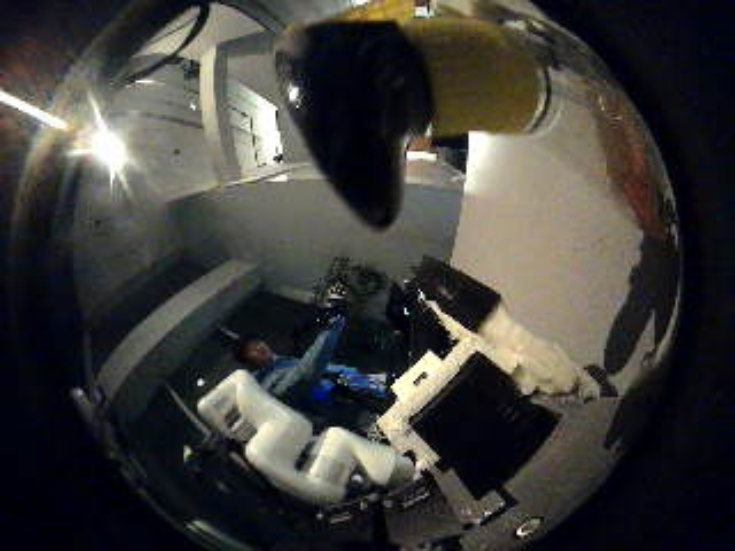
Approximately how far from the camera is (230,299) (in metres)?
2.371

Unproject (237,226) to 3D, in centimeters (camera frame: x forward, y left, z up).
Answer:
(240.6, 208.4, 74.5)

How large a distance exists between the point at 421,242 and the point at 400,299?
112.9 centimetres

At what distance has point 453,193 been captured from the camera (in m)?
1.461

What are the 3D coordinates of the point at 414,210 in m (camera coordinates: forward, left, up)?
(1.660, -0.508, 0.620)

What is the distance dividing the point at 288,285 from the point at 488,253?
295.7 centimetres

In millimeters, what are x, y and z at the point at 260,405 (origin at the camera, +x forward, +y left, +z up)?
(261, 212, -275)

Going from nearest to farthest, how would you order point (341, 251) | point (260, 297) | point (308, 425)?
1. point (308, 425)
2. point (341, 251)
3. point (260, 297)

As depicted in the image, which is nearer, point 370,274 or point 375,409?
point 375,409

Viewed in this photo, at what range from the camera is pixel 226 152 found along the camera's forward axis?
6.425 ft

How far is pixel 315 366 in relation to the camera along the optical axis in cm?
72.5

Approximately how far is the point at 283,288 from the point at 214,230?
1.834 metres

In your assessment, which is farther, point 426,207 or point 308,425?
point 426,207

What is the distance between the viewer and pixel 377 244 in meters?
1.982

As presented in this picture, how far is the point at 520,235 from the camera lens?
0.771ft

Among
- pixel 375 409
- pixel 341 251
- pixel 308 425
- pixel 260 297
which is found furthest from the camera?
pixel 260 297

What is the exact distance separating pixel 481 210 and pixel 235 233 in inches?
130.67

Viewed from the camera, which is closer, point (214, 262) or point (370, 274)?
point (370, 274)

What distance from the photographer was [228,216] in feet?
7.734

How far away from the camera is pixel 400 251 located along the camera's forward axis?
194.8 cm

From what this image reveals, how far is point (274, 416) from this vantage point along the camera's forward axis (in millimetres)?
250

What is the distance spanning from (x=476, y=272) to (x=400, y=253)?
156.1cm

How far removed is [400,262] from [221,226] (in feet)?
10.276
